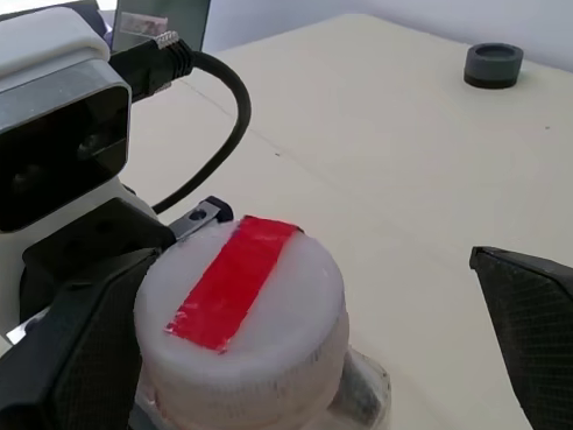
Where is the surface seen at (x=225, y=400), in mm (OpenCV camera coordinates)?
(-10, 31, 77)

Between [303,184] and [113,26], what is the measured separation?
846 mm

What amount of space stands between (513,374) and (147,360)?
0.068 m

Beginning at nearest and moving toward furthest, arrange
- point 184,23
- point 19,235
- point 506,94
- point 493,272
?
1. point 493,272
2. point 19,235
3. point 506,94
4. point 184,23

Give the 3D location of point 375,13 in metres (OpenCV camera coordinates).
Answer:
(0.156, -0.354, 0.815)

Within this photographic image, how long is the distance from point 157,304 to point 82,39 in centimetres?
6.7

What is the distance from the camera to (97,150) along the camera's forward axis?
12.1 cm

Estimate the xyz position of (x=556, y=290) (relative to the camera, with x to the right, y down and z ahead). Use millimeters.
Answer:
(43, 12, 75)

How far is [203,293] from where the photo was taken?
8.7cm

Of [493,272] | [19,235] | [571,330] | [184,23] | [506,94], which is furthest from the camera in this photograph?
[184,23]

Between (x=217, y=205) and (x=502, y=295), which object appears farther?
(x=217, y=205)

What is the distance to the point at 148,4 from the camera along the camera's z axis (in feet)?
3.246

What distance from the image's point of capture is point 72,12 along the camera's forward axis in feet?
0.376

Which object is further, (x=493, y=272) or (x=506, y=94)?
(x=506, y=94)

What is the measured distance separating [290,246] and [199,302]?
0.022 meters

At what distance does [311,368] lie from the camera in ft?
0.266

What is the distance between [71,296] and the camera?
0.239ft

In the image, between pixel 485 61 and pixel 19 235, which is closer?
pixel 19 235

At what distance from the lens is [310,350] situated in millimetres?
80

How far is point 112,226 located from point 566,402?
0.389 feet

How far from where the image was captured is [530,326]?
0.267 ft

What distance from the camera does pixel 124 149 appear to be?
0.432 ft

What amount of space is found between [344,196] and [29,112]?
32.9cm
